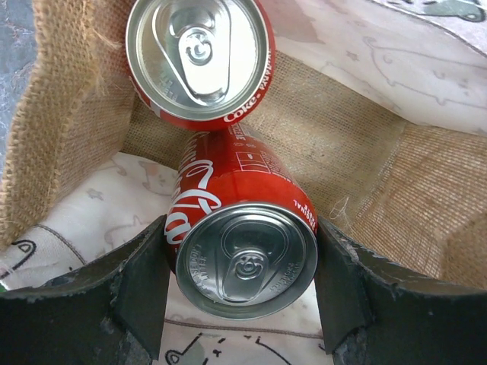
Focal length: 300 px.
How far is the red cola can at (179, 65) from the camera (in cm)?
11.5
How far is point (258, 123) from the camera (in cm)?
23.5
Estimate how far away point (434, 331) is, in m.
0.052
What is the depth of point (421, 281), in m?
0.069
